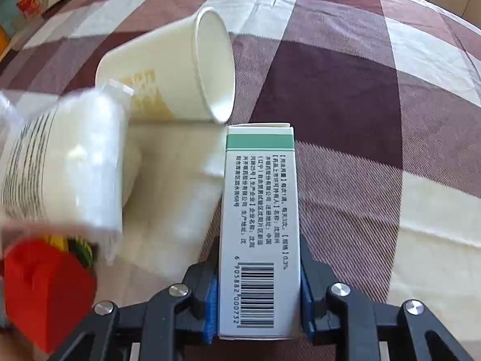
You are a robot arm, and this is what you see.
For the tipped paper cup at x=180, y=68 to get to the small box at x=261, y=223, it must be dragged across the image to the right.
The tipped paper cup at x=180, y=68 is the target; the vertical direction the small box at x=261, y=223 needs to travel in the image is up.
